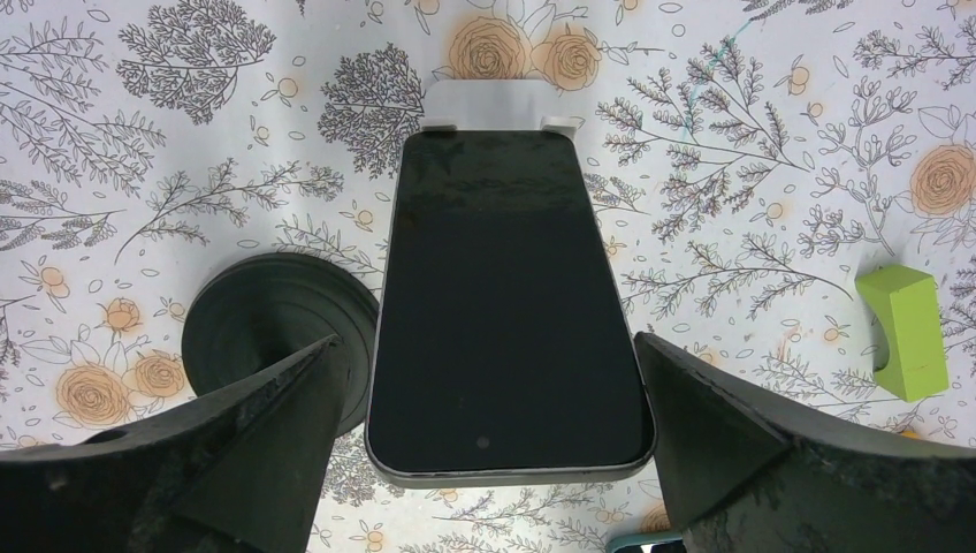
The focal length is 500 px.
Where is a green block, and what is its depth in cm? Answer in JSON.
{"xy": [902, 328], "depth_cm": 27.2}
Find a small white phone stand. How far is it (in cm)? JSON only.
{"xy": [485, 101], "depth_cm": 24.6}
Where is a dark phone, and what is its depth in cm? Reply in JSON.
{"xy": [506, 300], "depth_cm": 14.4}
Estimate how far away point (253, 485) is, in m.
0.090
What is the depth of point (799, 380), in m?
0.307
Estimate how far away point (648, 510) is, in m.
0.330
